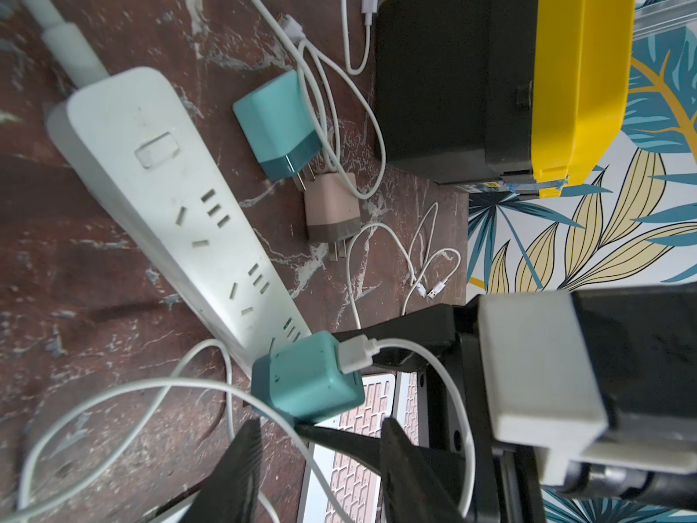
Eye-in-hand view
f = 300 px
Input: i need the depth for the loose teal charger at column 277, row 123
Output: approx. 16.1 cm
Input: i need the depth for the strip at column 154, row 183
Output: approx. 11.3 cm
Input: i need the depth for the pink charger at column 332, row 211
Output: approx. 20.6 cm
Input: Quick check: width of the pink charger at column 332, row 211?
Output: approx. 4.3 cm
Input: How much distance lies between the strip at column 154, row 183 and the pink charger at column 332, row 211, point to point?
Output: approx. 11.8 cm
